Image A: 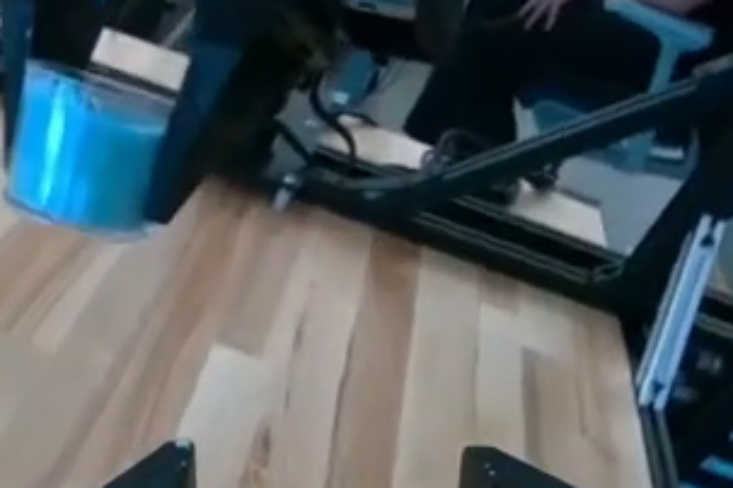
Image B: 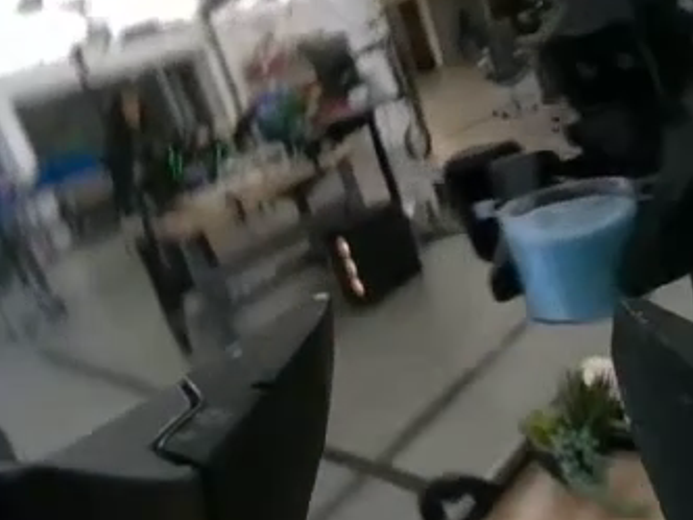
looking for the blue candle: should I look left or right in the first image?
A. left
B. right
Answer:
A
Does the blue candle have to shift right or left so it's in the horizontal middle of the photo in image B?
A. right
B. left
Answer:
B
